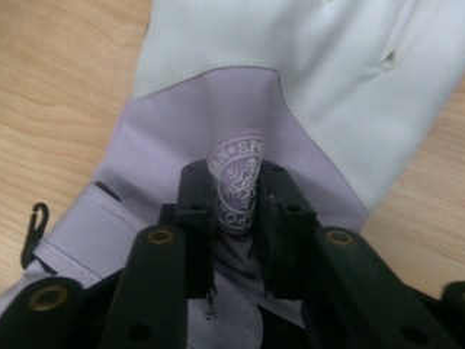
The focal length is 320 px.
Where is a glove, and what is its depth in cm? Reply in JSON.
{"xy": [305, 85], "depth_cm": 9.9}
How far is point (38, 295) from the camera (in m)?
0.056
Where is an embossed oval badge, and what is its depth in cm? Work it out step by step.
Position in the image: (236, 157)
Endpoints: (235, 138), (235, 233)
Size in pixels = 233 - 138 = 95 px
Real size: about 2.8 cm
Distance from the camera = focal length * real size / size in pixels = 320 * 2.8 / 95 = 9.4 cm
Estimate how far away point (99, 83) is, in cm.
18.0
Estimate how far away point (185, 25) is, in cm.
9.3
